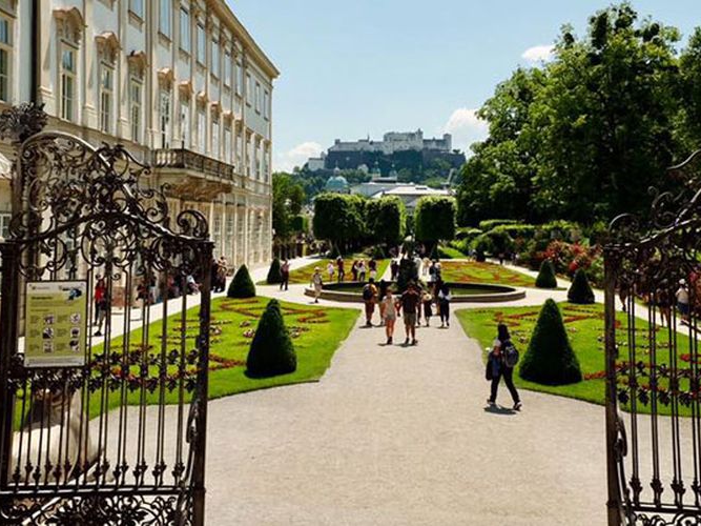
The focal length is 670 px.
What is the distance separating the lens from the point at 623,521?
5886mm

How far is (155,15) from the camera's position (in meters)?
26.6

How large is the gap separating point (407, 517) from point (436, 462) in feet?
5.76

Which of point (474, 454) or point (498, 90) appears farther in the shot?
point (498, 90)

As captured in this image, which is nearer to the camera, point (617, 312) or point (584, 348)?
point (584, 348)

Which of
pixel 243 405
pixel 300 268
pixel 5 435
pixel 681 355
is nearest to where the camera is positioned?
pixel 5 435

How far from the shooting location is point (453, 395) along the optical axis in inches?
470

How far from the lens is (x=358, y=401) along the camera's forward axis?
37.8 ft

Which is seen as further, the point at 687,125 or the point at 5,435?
the point at 687,125

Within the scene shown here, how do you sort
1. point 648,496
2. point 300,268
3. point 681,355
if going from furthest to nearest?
point 300,268 > point 681,355 > point 648,496

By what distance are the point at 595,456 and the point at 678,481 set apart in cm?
302

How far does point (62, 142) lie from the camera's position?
1713 cm

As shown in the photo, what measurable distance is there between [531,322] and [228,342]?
30.8 ft

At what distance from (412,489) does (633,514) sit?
2.48 metres

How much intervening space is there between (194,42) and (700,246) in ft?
97.2

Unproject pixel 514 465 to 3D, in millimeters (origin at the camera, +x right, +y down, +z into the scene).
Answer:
(2034, 2510, 8227)

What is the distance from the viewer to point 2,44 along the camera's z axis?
16.7 m

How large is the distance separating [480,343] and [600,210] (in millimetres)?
25734

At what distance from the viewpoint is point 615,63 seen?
34.9 metres

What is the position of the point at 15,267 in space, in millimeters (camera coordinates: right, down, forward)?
(-2987, 42, 5998)

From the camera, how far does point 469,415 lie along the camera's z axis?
34.8 ft

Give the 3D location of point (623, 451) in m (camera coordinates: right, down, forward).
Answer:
(2.40, 1.65, 5.79)

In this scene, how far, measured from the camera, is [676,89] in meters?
32.2
